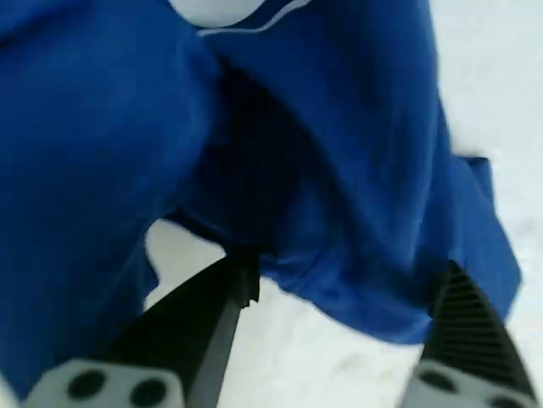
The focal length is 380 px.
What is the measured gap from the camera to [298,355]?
16.7 centimetres

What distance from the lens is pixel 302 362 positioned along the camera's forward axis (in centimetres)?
16.8

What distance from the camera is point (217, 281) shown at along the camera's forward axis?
0.112 metres

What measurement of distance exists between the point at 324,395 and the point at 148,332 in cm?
11.0

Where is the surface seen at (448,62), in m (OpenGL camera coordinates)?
(0.067, 0.056, -0.152)

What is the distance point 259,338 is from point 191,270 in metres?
0.042

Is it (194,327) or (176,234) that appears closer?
(194,327)

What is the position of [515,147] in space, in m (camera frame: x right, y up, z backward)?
(0.096, 0.023, -0.157)

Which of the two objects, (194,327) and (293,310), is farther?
(293,310)

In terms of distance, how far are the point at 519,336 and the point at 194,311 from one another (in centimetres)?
14.9

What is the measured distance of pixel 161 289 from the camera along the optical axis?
0.160 metres

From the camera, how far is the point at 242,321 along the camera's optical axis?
164 mm

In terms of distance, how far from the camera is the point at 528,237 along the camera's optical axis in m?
0.163

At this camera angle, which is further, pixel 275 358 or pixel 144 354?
pixel 275 358

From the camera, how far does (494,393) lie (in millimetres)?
72

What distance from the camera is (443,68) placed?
15.2cm

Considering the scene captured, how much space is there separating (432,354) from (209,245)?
0.322 feet

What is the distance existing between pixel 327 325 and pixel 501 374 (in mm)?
92

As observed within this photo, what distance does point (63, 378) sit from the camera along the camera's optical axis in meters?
0.073

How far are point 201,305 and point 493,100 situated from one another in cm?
13.7

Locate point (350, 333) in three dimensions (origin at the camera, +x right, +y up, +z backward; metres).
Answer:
(0.031, -0.056, -0.166)
